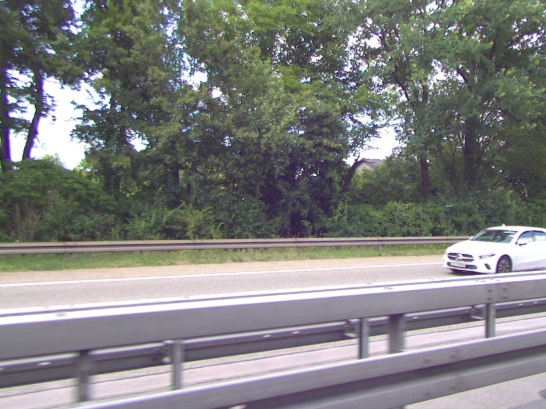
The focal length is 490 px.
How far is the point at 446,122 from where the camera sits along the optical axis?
23.7 metres

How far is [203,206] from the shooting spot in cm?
1936

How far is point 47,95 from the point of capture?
1995cm

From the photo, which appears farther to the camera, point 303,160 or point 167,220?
point 303,160

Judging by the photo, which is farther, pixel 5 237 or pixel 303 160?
pixel 303 160

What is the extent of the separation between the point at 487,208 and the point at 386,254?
11.3 metres

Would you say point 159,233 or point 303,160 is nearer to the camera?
point 159,233

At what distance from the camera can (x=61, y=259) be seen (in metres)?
14.8

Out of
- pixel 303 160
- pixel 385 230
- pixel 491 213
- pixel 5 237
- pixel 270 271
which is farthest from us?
pixel 491 213

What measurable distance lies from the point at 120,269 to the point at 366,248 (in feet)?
33.3

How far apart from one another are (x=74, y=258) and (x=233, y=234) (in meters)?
7.76

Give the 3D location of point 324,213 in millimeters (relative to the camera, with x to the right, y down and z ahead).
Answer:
(2385, 387, 22483)

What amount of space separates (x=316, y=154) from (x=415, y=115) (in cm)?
1190

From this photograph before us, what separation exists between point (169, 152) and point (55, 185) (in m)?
4.54

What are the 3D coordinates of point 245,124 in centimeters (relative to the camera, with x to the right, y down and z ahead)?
(-109, -319, 2054)

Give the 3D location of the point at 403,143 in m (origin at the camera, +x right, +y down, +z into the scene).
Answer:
(7.64, -3.42, 28.43)

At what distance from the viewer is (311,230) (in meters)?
22.9

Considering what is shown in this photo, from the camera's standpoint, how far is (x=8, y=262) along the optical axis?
14086 millimetres

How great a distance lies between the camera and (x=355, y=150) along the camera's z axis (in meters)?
28.9

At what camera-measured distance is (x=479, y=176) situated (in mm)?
35295

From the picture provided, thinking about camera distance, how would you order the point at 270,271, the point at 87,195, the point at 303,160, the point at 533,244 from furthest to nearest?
the point at 303,160 → the point at 87,195 → the point at 533,244 → the point at 270,271

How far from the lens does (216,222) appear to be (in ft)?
57.9

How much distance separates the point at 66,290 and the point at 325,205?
1522 centimetres
